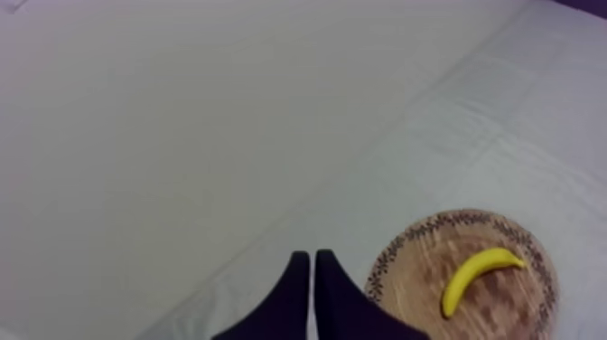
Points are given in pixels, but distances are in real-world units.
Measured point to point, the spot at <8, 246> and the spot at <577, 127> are 106.0 centimetres apart.
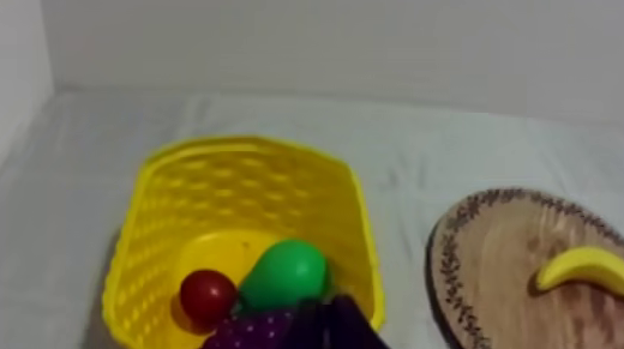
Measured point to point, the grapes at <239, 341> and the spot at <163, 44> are 45.3 centimetres apart.
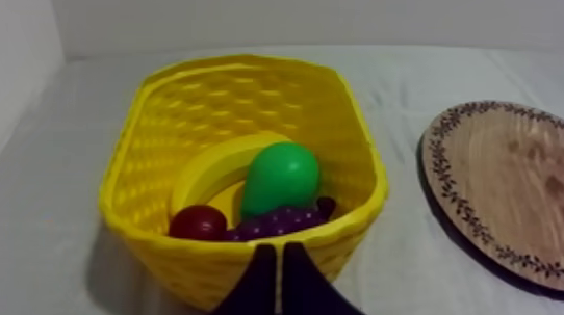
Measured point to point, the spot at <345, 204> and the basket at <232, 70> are 16.7 centimetres apart.
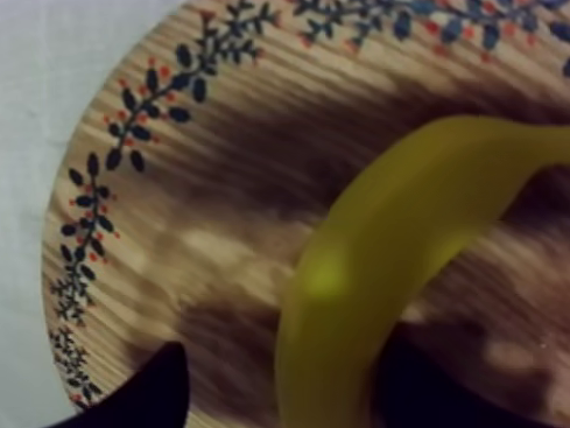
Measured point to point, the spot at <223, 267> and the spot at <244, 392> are 6.7 centimetres apart.
